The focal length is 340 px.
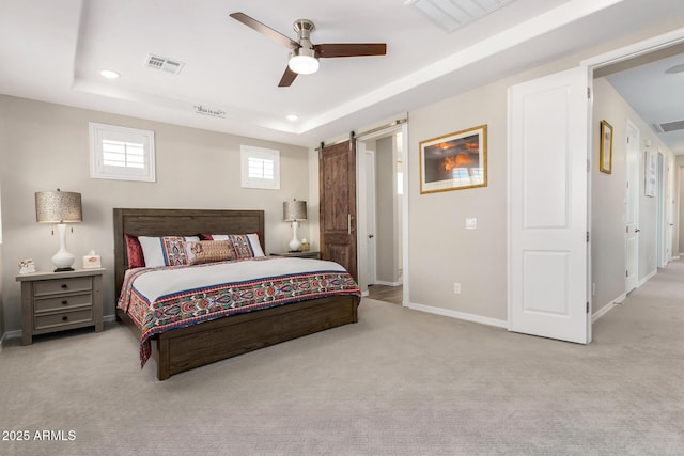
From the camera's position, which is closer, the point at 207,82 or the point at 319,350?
the point at 319,350

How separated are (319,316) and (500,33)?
3.03 meters

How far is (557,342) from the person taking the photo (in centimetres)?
300

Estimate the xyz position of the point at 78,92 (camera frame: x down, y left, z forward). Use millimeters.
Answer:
(-1420, 2757, 3523)

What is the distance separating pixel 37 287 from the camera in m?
3.25

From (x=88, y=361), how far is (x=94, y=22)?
269cm

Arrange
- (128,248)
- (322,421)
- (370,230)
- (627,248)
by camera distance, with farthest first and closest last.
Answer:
(370,230)
(627,248)
(128,248)
(322,421)

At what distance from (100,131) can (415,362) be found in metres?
4.36

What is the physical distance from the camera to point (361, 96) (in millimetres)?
4199

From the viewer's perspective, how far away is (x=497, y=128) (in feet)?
11.4

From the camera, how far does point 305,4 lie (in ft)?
7.98

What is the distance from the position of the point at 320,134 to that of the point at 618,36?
3634 millimetres

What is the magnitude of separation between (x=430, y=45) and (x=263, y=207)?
11.4 feet

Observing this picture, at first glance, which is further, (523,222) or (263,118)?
(263,118)

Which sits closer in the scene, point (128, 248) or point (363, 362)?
point (363, 362)

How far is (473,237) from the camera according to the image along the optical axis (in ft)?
12.2

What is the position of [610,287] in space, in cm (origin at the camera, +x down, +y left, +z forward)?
(72, -325, 407)

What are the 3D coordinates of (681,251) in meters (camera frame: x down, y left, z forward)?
(0.65, -9.40, 9.33)

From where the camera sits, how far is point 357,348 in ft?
9.71

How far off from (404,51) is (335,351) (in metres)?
2.79

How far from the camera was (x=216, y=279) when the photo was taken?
2.81 metres

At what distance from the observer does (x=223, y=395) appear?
85.4 inches

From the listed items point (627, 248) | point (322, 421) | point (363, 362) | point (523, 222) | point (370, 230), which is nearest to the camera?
point (322, 421)
